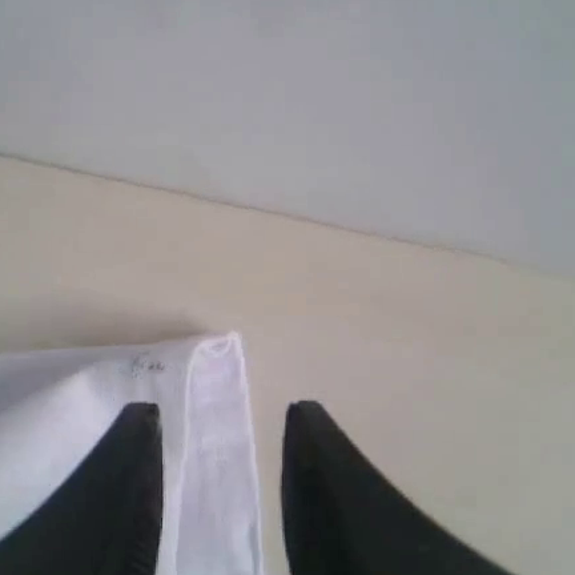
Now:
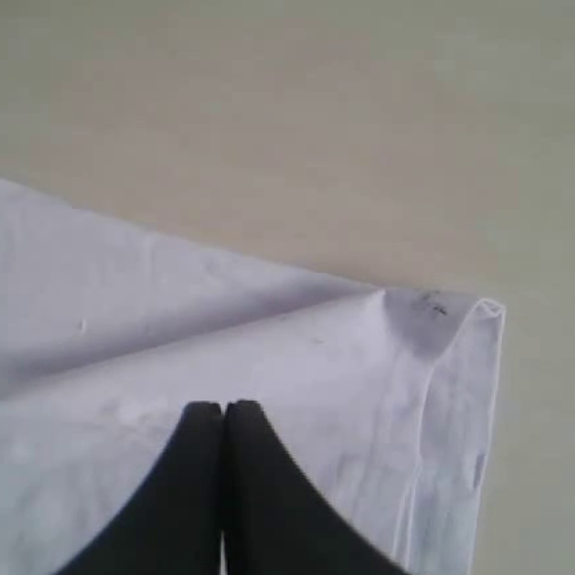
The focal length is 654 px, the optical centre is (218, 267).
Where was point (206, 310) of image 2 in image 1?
out of view
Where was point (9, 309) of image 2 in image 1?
out of view
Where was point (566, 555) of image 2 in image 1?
out of view
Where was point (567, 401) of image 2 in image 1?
out of view
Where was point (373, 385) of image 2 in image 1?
out of view
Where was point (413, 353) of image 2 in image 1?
out of view
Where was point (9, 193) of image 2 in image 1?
out of view
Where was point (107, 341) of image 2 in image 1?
out of view
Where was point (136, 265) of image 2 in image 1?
out of view
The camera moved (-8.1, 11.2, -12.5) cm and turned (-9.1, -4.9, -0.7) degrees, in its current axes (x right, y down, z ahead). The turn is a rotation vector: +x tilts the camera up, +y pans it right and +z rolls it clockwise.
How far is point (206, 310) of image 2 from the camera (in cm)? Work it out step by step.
In image 1: out of view, so can't triangulate
Estimated depth: about 34.0 cm
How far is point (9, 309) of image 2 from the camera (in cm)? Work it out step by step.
In image 1: out of view, so can't triangulate
Estimated depth: about 34.5 cm
